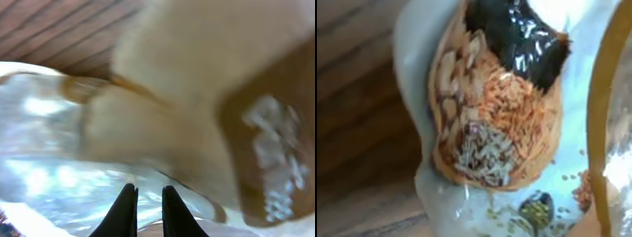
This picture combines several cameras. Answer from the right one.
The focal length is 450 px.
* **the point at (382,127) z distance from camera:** 0.117 meters
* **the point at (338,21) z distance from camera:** 0.111 meters
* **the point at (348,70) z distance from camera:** 0.113 meters
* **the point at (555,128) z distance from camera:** 0.086 meters
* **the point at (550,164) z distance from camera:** 0.086 meters
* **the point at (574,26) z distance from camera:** 0.086 meters
